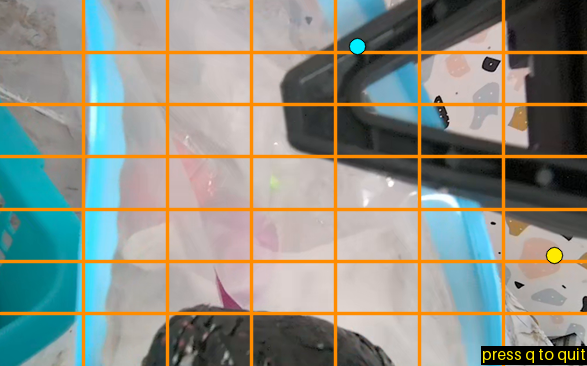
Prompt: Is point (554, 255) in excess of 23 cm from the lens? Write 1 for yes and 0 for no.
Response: 1

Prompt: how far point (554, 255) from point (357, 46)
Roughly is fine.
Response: 61 cm

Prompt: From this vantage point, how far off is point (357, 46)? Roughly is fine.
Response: 8 cm

